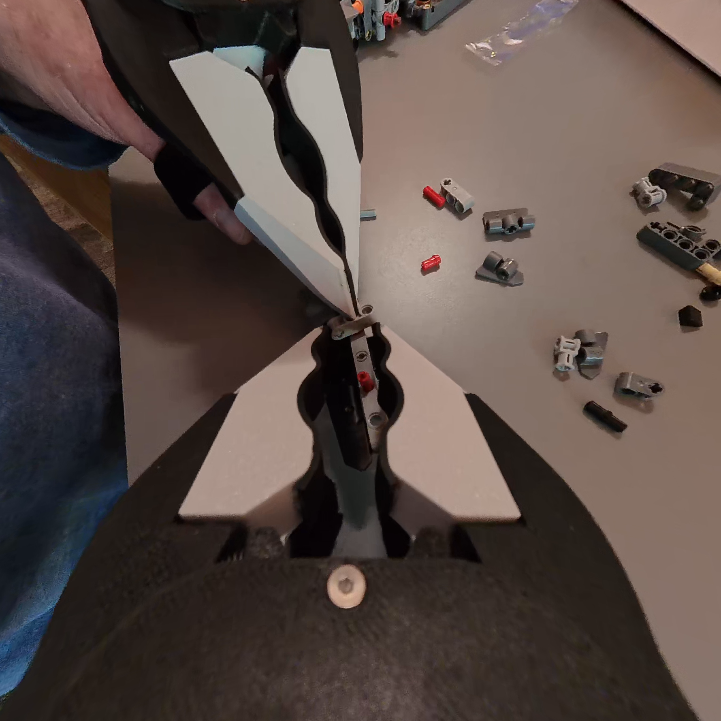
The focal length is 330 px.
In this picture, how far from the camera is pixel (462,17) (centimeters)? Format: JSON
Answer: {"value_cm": 25.3}
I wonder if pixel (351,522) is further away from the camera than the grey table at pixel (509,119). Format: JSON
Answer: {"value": false}
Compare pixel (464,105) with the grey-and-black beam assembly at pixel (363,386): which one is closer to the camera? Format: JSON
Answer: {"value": "grey-and-black beam assembly at pixel (363,386)"}
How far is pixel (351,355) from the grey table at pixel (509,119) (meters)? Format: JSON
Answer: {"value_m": 0.195}
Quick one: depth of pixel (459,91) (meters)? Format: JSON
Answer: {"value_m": 0.226}
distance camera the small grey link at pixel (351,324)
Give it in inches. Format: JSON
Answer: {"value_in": 5.7}
